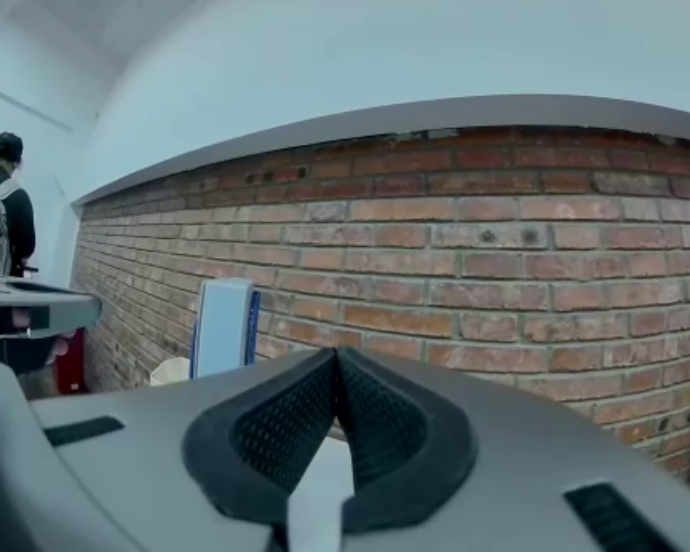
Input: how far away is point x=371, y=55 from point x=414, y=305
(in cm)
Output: Somewhere around 53.7 centimetres.
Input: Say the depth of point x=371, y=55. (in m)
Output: About 0.380 metres from the camera.
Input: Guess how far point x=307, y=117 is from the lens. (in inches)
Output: Roughly 17.0 inches.
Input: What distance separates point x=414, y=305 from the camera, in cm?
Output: It's about 47.9 centimetres away.
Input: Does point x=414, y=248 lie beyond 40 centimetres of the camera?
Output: Yes.
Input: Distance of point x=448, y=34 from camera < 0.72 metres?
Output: Yes.
